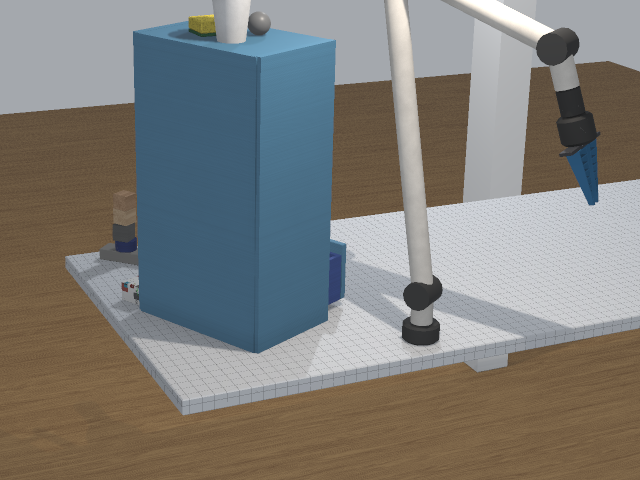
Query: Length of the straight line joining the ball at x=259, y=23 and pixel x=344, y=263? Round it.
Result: about 0.5 m
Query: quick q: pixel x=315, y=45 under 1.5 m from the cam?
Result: no
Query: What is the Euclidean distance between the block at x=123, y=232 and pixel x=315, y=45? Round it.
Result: about 0.7 m
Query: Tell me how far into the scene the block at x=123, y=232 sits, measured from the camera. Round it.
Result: about 2.8 m
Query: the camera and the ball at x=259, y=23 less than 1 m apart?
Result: no
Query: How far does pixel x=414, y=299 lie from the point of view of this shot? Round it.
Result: about 2.5 m
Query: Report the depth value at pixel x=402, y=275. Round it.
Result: about 2.8 m
